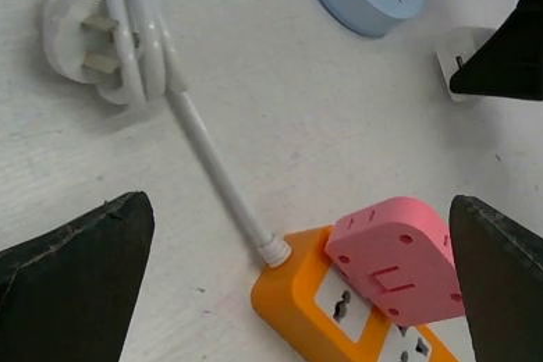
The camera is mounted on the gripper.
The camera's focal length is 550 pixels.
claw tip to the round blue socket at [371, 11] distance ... 9.5 inches.
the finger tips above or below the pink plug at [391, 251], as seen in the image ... Above.
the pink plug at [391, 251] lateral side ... Right.
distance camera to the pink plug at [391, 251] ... 9.6 inches.
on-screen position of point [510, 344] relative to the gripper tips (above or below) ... Below.
